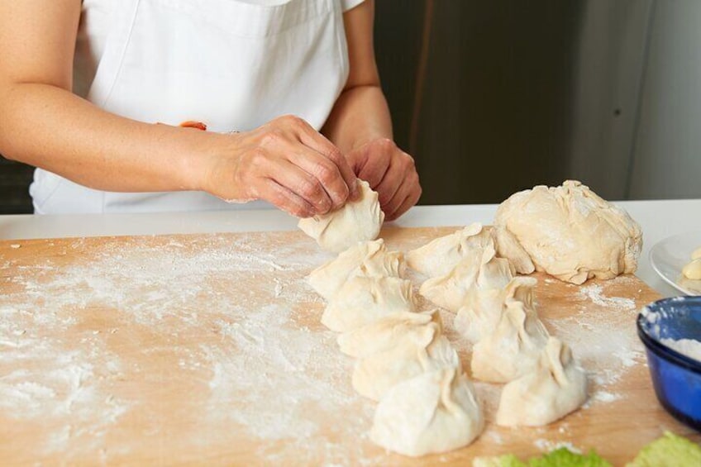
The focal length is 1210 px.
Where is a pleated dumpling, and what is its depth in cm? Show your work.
Position in the image: (428, 415)
Endpoints: (370, 431), (477, 401)
Apparent size = √((477 - 370)² + (431 - 401)²) = 111 px
Physical size ≈ 9.1 cm
Distance = focal length × physical size / apparent size = 1210 × 9.1 / 111 = 99.2 cm
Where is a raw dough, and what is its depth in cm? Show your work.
Position in the image: (572, 231)
Endpoints: (499, 207), (638, 254)
Apparent size = √((638 - 499)² + (254 - 207)²) = 147 px
Physical size ≈ 15.7 cm
Distance = focal length × physical size / apparent size = 1210 × 15.7 / 147 = 129.2 cm
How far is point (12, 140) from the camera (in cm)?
142.5
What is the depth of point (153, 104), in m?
1.521
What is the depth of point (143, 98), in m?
1.517
